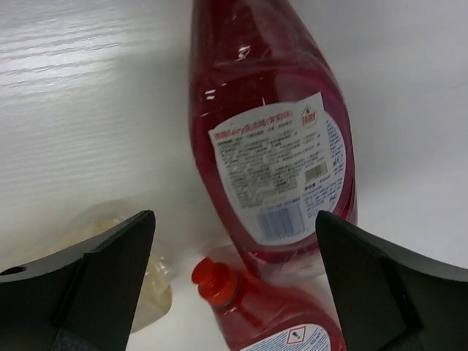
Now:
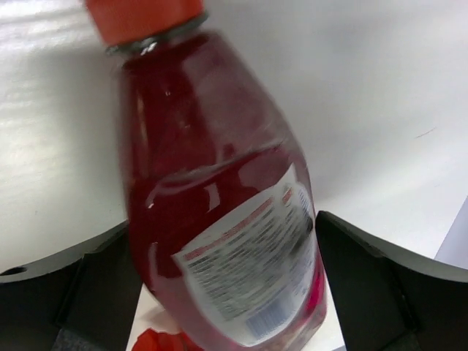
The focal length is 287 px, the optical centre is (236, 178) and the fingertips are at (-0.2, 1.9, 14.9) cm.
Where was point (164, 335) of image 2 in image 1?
[219, 267]
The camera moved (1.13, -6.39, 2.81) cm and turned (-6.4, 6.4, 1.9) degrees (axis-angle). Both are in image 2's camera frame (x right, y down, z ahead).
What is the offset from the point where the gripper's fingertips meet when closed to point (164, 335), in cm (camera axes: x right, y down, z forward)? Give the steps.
In image 1: (219, 267)
Lens distortion: small
Corrected for the turn = (219, 267) rotated by (6.4, -6.4, -1.9) degrees = (190, 235)
Parallax in y = 235 - 335 = -100 px
Pixels from centre = 235 - 178 = 57 px
Depth = (focal length · move down - pixels from centre · move ahead) / parallax = (287 · (-6.39) - 57 · 2.81) / (-100) = (-1833.93 - 160.17) / (-100) = -1994.1 / (-100) = 19.9 cm
Right of the camera = (x - centre x) · depth / focal length = (164 - 236) · 19.9 / 287 = -5.0 cm
Down from the camera = (y - centre y) · depth / focal length = (335 - 178) · 19.9 / 287 = 10.9 cm
From the fingertips = (right, down, depth) - fingertips = (-5.0, 10.9, 19.9) - (-0.2, 1.9, 14.9) = (-4.8, 9.0, 5.0) cm
Is that point where the fingertips would close? no
